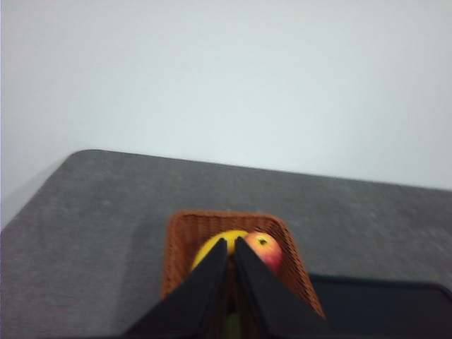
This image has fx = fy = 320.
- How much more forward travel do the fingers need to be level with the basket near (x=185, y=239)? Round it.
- About 34 cm.
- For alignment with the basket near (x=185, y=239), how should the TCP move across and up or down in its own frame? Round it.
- 7 cm to the left, then 22 cm down.
